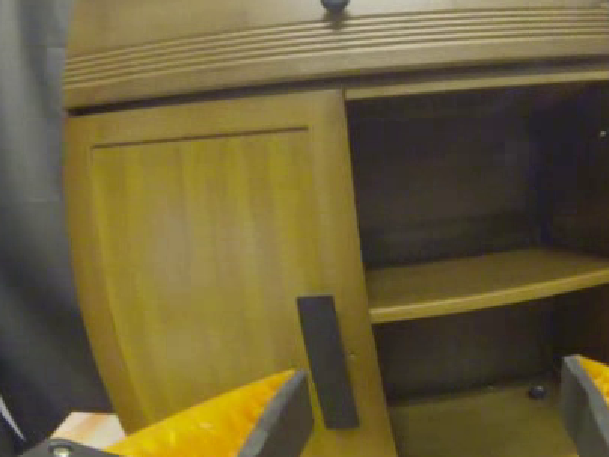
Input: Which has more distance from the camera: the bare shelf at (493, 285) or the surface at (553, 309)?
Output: Comparing how far the surface at (553, 309) and the bare shelf at (493, 285) are from the camera, the farther is the surface at (553, 309).
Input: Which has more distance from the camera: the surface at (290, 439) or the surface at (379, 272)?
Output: Comparing how far the surface at (379, 272) and the surface at (290, 439) are from the camera, the farther is the surface at (379, 272).
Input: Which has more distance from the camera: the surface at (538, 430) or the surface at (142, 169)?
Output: Comparing how far the surface at (142, 169) and the surface at (538, 430) are from the camera, the farther is the surface at (538, 430).
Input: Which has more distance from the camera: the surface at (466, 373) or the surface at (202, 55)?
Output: Comparing how far the surface at (202, 55) and the surface at (466, 373) are from the camera, the farther is the surface at (466, 373).
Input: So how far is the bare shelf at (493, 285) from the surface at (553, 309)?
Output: The direct distance between the bare shelf at (493, 285) and the surface at (553, 309) works out to 14.4 inches.
